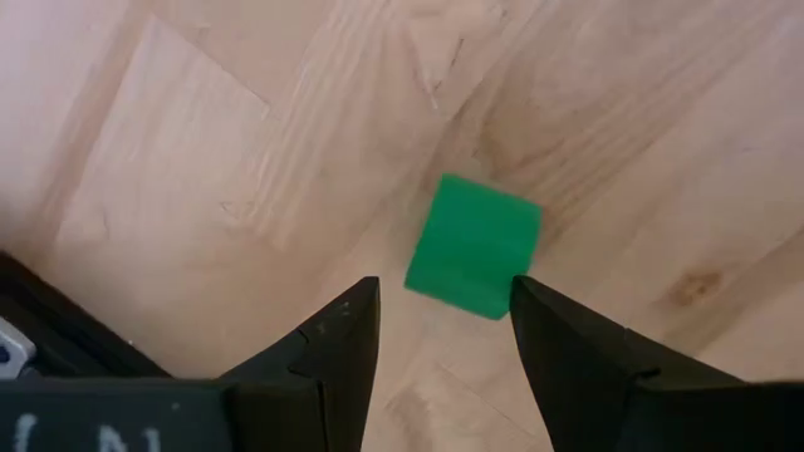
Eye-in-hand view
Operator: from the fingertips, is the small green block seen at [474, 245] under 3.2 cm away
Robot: yes
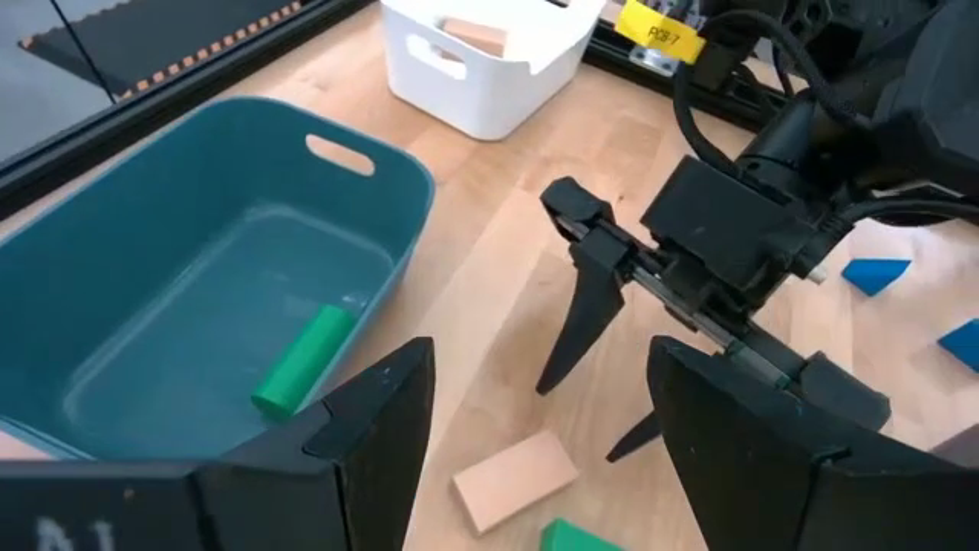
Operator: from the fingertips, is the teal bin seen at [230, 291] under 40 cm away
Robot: yes
